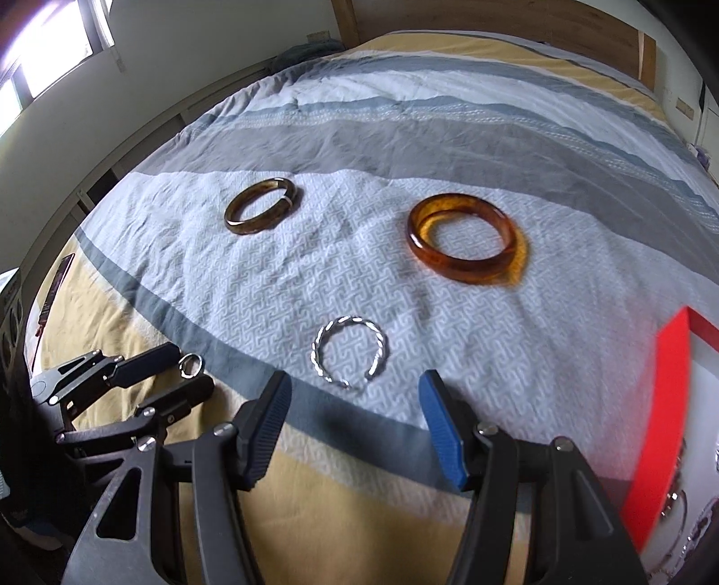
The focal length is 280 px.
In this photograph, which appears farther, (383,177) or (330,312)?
(383,177)

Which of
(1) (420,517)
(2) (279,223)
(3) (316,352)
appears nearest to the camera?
(1) (420,517)

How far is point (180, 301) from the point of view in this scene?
19.0cm

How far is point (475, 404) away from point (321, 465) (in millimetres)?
75

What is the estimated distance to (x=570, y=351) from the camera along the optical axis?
0.112 meters

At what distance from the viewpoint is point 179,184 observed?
0.323 m

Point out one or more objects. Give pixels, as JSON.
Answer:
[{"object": "dark brown bangle", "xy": [252, 222]}, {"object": "amber bangle", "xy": [463, 269]}, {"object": "red box", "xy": [664, 427]}, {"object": "ring", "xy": [191, 363]}, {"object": "twisted silver bangle", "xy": [346, 321]}]

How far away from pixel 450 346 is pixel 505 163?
18.9 centimetres

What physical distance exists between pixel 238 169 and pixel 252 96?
55.9 centimetres

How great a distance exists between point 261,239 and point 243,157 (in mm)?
207

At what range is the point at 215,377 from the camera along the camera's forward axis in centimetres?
15.0

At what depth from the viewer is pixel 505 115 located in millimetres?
270

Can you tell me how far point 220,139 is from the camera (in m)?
0.409

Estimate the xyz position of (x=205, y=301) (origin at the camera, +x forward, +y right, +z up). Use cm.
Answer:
(18.3, -11.1, 0.1)

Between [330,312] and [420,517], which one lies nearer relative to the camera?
[420,517]

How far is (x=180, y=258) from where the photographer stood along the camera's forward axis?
0.221 m

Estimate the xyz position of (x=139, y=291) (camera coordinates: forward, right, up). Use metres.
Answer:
(0.209, -0.211, 0.011)

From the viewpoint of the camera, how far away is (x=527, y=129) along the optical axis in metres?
0.241
